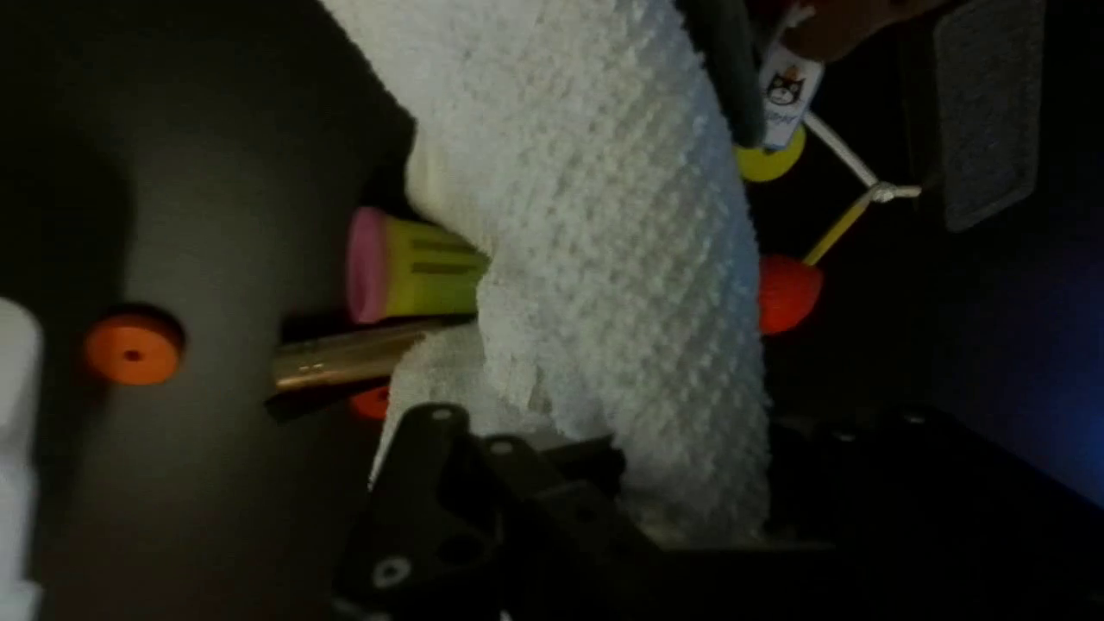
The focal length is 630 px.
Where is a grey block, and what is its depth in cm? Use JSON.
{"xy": [987, 113], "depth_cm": 31.0}
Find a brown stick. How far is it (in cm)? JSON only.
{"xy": [345, 358], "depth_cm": 31.3}
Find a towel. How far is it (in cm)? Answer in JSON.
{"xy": [621, 260], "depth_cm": 12.7}
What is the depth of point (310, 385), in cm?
31.6
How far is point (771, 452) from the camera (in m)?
0.132
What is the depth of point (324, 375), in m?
0.313
